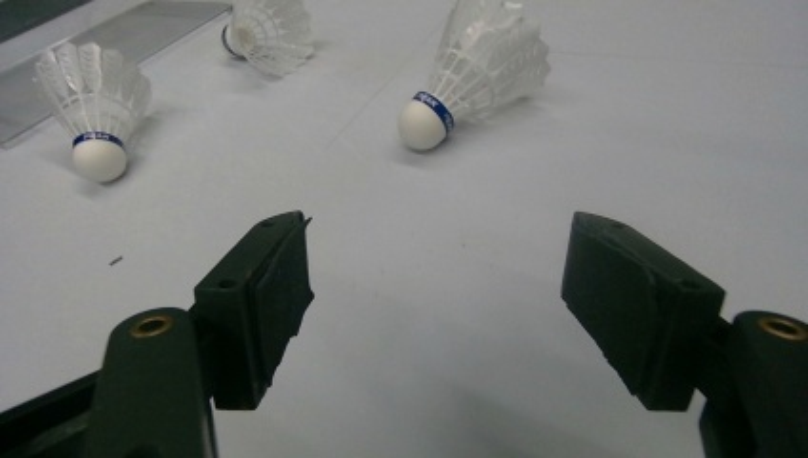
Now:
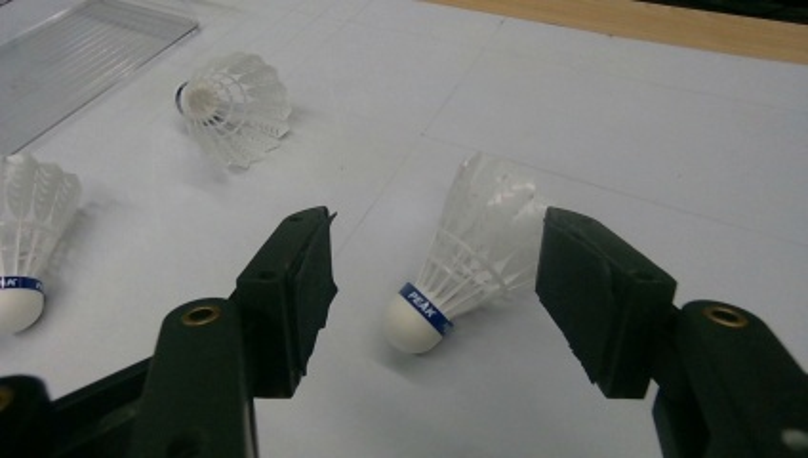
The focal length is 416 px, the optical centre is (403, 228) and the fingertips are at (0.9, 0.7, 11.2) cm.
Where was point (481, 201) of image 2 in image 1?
[477, 24]
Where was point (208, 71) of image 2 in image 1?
[248, 5]
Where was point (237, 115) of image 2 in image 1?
[270, 46]
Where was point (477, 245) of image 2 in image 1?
[478, 57]
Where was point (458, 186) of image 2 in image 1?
[456, 12]
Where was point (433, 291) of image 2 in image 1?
[440, 94]
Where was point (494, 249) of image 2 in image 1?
[491, 59]
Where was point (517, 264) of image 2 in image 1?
[513, 69]
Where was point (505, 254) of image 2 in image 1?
[501, 63]
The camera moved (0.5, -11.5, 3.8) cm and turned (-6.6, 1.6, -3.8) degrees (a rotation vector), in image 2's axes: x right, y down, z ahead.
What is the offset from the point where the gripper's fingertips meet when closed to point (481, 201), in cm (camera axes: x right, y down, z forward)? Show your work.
In image 1: (477, 24)
Lens distortion: small
Without the rotation = (477, 24) rotated by (6.6, -1.6, 3.8) degrees = (485, -32)
Parallax in y = -32 - 201 = -233 px
Pixels from centre = -32 - 228 = -260 px
Depth = (focal length · move down - pixels from centre · move ahead) / parallax = (416 · (-11.5) - (-260) · 3.8) / (-233) = (-4784 - (-988)) / (-233) = -3796 / (-233) = 16.3 cm
Right of the camera = (x - centre x) · depth / focal length = (481 - 403) · 16.3 / 416 = 3.1 cm
Down from the camera = (y - centre y) · depth / focal length = (201 - 228) · 16.3 / 416 = -1.1 cm
Offset = (right, down, depth) - fingertips = (3.1, -1.1, 16.3) - (0.9, 0.7, 11.2) = (2.2, -1.8, 5.1) cm
Between the fingers? no
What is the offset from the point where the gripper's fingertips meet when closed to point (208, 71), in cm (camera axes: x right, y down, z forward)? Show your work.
In image 1: (248, 5)
Lens distortion: small
Without the rotation = (248, 5) rotated by (6.6, -1.6, 3.8) degrees = (241, -75)
Parallax in y = -75 - 71 = -146 px
Pixels from centre = -75 - 228 = -303 px
Depth = (focal length · move down - pixels from centre · move ahead) / parallax = (416 · (-11.5) - (-303) · 3.8) / (-146) = (-4784 - (-1151.4)) / (-146) = -3632.6 / (-146) = 24.9 cm
Right of the camera ≈ -11.8 cm
Down from the camera ≈ -9.5 cm
Offset = (right, down, depth) - fingertips = (-11.8, -9.5, 24.9) - (0.9, 0.7, 11.2) = (-12.7, -10.2, 13.7) cm
Between the fingers? no
